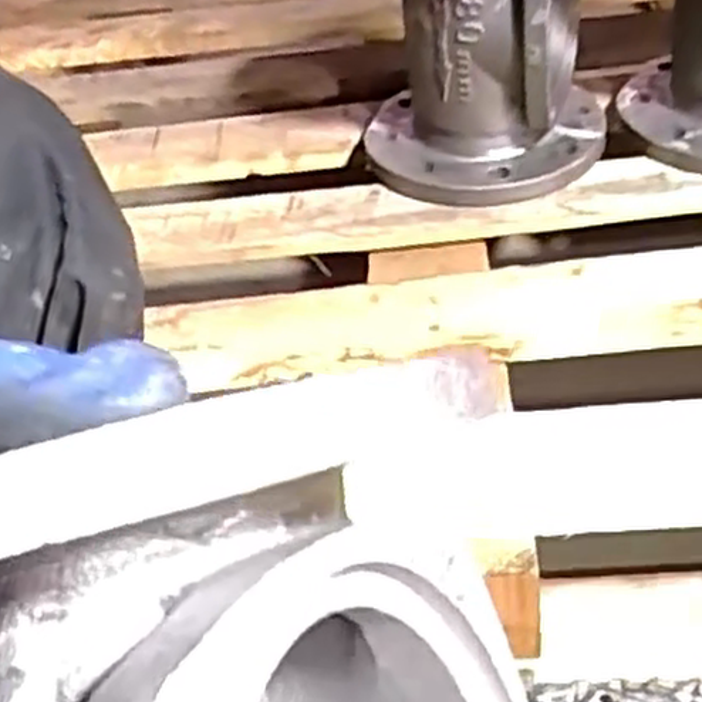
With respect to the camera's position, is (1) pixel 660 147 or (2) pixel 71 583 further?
(1) pixel 660 147

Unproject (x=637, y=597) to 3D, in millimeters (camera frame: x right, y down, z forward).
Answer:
(185, 159, 680)

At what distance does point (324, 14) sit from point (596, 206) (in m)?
0.512

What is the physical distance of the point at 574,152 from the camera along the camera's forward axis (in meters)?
0.808

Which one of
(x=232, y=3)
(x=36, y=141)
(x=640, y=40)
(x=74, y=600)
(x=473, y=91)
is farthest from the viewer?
(x=232, y=3)

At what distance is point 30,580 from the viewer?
0.675 ft

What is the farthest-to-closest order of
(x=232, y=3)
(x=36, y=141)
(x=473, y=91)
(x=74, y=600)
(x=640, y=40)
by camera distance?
1. (x=232, y=3)
2. (x=640, y=40)
3. (x=473, y=91)
4. (x=36, y=141)
5. (x=74, y=600)

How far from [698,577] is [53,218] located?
51.4 cm

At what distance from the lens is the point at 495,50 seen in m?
0.765

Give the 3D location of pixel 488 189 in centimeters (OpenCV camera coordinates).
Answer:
(10.4, -12.3, 78.6)

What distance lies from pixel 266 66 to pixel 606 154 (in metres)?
0.387

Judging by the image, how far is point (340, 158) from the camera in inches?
35.50

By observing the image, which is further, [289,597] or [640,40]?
[640,40]

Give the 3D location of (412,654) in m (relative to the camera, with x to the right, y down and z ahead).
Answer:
(0.016, 0.080, 0.277)

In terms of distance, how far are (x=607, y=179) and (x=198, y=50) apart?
54.6 cm

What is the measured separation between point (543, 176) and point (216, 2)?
1.943ft

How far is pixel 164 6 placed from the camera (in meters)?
1.223

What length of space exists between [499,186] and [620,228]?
0.312ft

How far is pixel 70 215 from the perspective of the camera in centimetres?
33.1

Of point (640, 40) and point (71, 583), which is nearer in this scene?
point (71, 583)

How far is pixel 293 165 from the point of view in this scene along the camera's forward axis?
0.906 m

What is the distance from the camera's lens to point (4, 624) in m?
0.207

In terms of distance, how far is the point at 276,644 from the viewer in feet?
0.671
